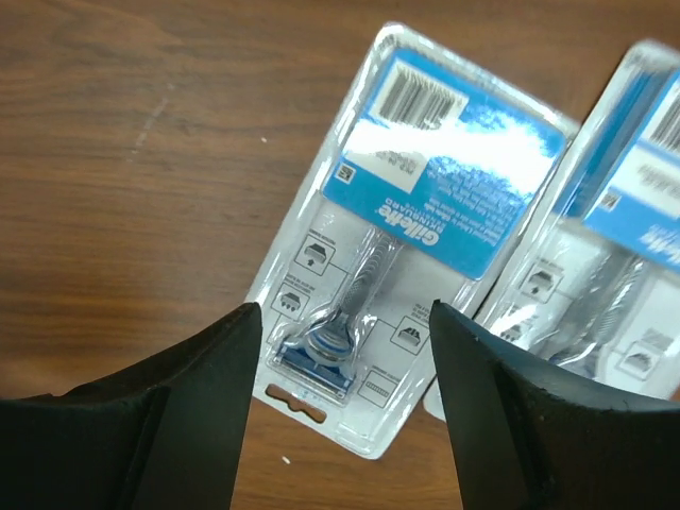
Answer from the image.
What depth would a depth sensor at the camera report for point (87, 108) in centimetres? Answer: 20.8cm.
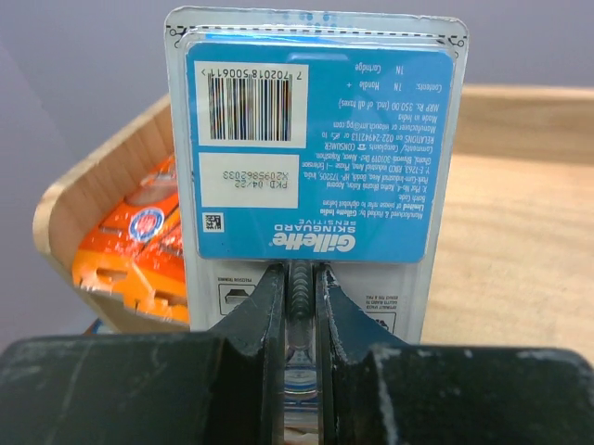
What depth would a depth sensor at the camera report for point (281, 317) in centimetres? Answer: 10.0cm.
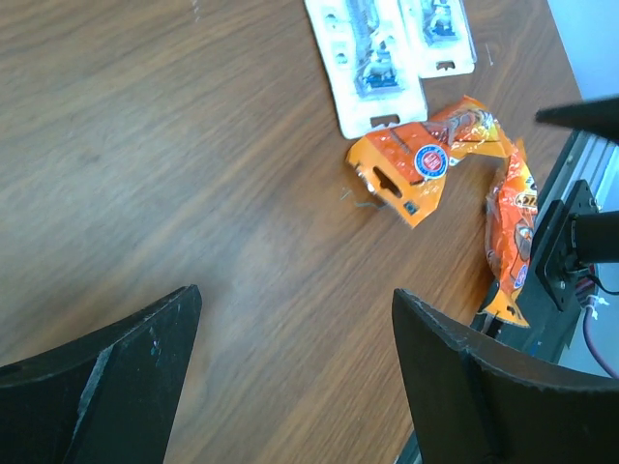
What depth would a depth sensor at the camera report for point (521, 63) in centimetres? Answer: 46.5cm.
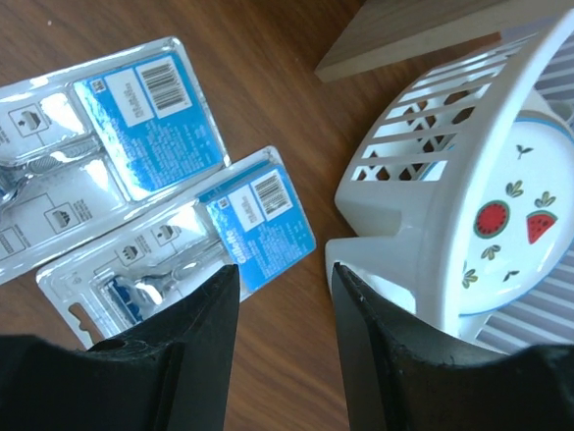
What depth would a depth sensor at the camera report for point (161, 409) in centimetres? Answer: 6.0cm.
